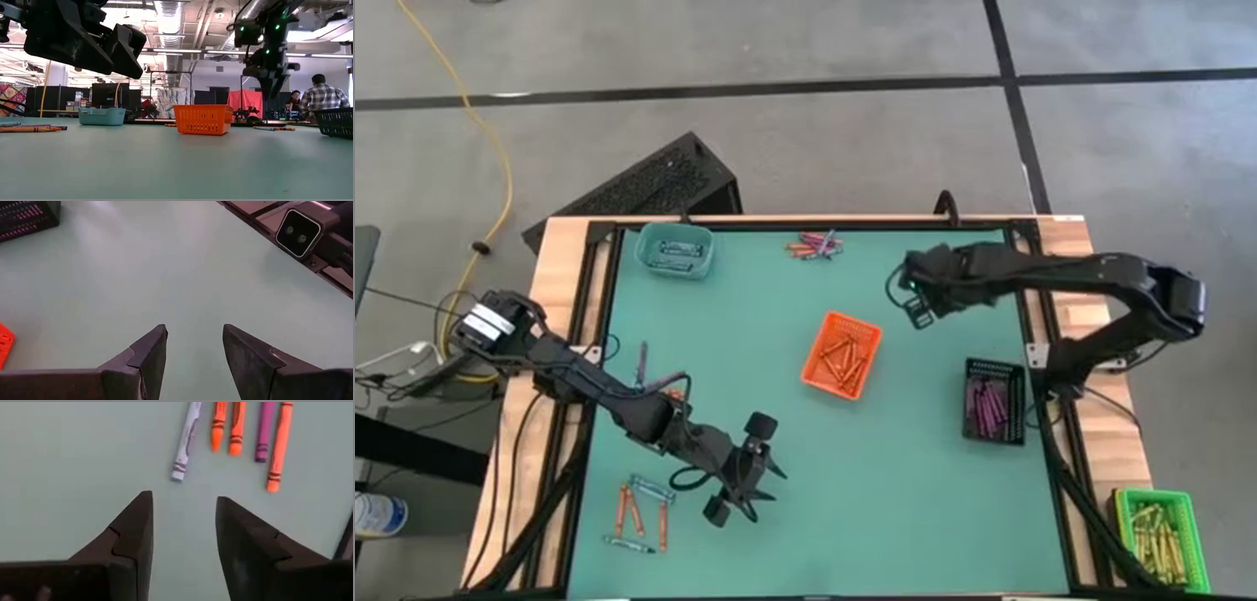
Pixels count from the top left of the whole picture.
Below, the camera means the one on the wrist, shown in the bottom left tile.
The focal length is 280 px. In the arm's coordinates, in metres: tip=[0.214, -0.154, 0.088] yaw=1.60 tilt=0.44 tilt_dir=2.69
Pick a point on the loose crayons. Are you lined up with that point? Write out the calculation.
Loose crayons: pixel (235, 403)
Going straight down, the gripper lands at: (149, 490)
Gap right in the picture: about 0.066 m
Gap up in the picture: about 0.065 m
Picture right, in the arm's axes = (cos(yaw), sin(yaw)) = (cos(1.60), sin(1.60)) = (-0.029, 1.000)
Picture up, in the arm's axes = (-sin(yaw), cos(yaw)) = (-1.000, -0.029)
Move = gap right * picture right + gap up * picture up = 0.066 * (-0.029, 1.000) + 0.065 * (-1.000, -0.029) = (-0.067, 0.064) m
Target = tip + move = (0.214, -0.154) + (-0.067, 0.064) = (0.147, -0.090) m
Length of the move = sqrt((-0.067)^2 + 0.064^2) = 0.093 m
Lined up (within 0.02 m)? 0.093 >= 0.02, so no
